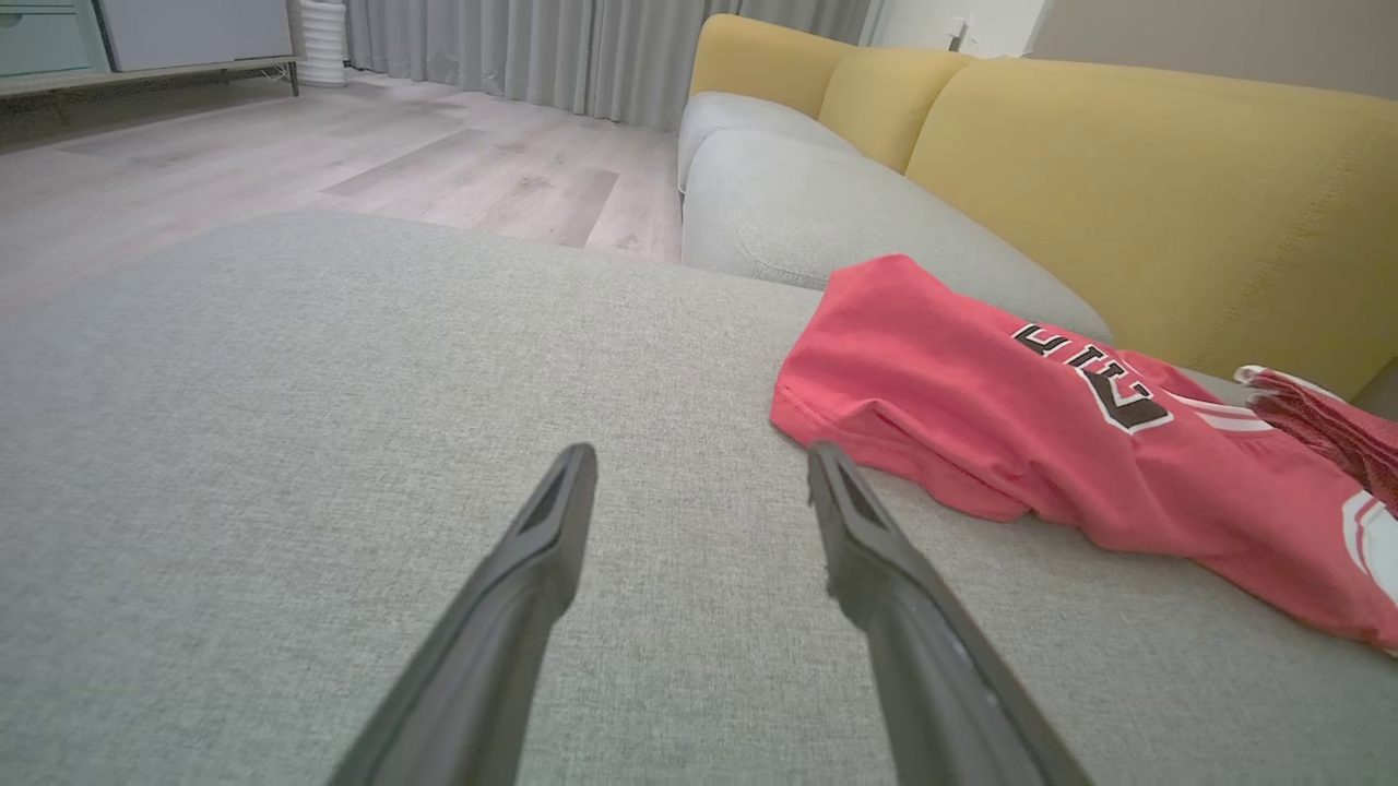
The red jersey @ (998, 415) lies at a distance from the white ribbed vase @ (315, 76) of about 340.4cm.
